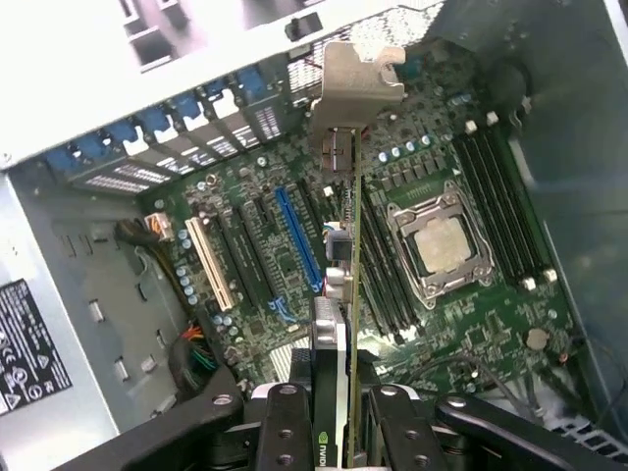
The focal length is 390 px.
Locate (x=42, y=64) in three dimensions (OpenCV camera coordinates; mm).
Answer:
(-253, -164, 357)

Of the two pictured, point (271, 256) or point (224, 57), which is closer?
point (224, 57)

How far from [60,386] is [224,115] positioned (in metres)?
0.18

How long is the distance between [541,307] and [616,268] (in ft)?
0.29

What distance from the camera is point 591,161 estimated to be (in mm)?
258

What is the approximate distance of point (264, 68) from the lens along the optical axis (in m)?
0.23

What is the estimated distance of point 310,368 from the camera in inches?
4.99

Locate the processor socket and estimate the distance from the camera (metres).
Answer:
(437, 240), 0.342 metres

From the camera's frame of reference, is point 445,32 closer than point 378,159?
Yes

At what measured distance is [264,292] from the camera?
13.78 inches

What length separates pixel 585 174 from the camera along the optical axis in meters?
0.27

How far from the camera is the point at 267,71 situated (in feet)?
0.77

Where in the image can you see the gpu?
(352, 293)

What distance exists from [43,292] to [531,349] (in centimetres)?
38.2

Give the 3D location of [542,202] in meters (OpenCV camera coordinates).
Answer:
(0.199, -0.033, 0.333)

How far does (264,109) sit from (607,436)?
1.293 ft

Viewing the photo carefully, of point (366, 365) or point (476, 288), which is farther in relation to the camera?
point (476, 288)

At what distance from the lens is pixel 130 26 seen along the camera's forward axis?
335 mm

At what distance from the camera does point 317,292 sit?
347 mm

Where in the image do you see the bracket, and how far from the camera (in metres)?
(352, 88), 0.113 metres
